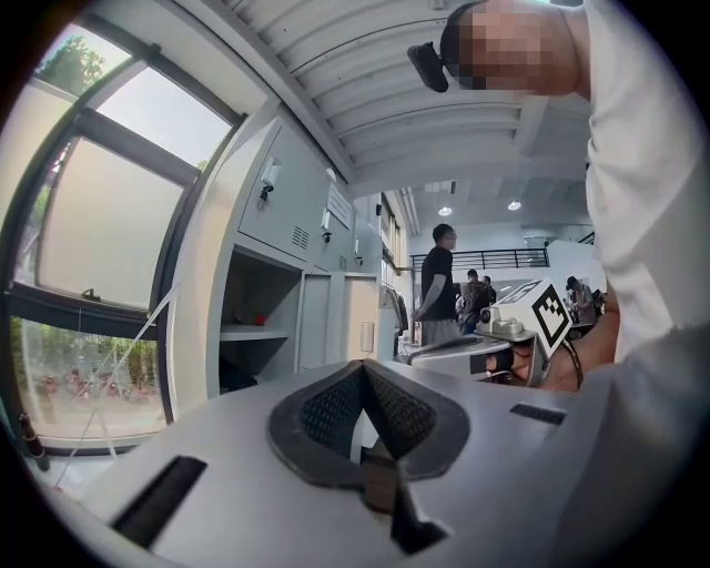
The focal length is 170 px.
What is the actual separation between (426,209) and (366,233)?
17.994 ft

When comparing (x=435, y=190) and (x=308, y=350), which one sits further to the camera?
(x=435, y=190)

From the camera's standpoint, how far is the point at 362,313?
540 millimetres

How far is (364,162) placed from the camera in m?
1.751

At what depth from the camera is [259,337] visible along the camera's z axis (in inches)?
17.35

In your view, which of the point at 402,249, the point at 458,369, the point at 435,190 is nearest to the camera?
the point at 458,369

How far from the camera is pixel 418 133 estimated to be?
1.318 meters

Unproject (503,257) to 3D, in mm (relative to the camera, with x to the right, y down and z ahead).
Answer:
(5543, -904, 5161)

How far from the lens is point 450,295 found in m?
1.335

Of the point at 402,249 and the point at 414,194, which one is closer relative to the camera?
the point at 414,194

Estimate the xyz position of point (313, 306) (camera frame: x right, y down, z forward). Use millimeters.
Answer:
(-148, 85, 551)

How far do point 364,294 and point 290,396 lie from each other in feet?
1.597

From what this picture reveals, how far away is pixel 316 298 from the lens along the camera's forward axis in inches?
21.87

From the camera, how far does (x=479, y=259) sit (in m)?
5.543

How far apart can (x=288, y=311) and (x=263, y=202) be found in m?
0.376

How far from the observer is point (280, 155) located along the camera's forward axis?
0.448 metres

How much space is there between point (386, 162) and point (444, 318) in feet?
5.876

